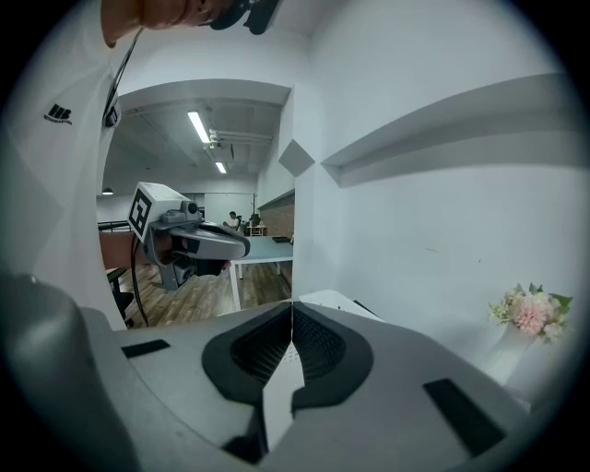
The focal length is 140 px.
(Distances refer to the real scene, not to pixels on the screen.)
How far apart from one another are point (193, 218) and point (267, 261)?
1.309 metres

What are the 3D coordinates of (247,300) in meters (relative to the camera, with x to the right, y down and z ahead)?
(-0.675, 0.977, 1.788)

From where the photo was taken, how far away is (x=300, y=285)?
46.22 inches

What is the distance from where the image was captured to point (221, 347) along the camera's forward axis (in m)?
0.043

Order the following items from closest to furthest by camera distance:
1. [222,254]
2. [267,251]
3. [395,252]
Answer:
[222,254] < [395,252] < [267,251]

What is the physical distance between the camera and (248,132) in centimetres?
302.7

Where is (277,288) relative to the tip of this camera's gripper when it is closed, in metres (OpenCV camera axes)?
(-0.293, 0.872, 2.076)

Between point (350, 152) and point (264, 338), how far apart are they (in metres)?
0.848

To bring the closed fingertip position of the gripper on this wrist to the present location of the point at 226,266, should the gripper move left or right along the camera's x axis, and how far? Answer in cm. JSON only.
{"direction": "left", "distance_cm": 10.5}

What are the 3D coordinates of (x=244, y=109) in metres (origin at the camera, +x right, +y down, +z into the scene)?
(-1.041, -2.545, 2.205)

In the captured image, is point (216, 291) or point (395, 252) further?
point (216, 291)

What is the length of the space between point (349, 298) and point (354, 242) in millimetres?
382

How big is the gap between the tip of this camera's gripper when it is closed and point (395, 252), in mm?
647

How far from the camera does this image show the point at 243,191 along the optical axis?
200.40 inches

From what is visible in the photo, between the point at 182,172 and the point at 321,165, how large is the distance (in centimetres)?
621.8

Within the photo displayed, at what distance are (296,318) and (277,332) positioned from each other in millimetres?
19

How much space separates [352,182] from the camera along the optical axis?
0.814 m

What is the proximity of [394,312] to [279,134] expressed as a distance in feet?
5.216

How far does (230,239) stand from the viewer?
17.2 cm

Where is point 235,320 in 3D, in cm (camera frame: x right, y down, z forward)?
(-3.5, 5.2, 6.9)

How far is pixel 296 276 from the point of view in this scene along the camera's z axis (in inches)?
49.17

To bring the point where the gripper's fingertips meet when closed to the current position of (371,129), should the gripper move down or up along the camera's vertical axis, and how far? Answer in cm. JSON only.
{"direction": "up", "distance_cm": 47.1}

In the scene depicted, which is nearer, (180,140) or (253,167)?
(180,140)

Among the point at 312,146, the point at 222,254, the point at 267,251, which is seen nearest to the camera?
the point at 222,254

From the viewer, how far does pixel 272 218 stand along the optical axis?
3.490 meters

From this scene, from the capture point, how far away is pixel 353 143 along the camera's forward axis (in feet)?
1.856
